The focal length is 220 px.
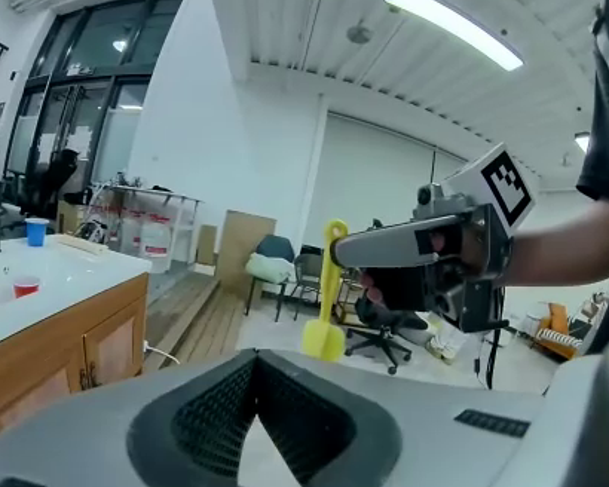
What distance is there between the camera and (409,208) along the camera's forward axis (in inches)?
125.70

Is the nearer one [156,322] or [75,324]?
[75,324]

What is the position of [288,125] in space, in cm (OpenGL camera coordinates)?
(-15.3, 149.1, -265.6)

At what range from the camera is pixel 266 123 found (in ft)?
8.540

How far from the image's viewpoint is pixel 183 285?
1.921m

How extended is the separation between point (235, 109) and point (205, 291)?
2259mm

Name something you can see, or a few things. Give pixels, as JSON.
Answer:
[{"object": "brush", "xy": [324, 299]}, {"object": "red cup", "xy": [24, 285]}]

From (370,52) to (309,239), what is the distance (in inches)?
89.38

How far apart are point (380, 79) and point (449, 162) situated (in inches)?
68.22

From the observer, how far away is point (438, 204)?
0.208 metres

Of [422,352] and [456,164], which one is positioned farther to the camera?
[456,164]

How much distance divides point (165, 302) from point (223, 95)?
2.578 metres

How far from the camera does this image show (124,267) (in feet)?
1.596

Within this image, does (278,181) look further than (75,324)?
Yes

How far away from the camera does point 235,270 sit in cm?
262.7

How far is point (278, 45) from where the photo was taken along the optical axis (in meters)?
2.031

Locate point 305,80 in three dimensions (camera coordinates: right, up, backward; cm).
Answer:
(9.0, 208.6, -255.6)

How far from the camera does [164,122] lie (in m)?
2.327
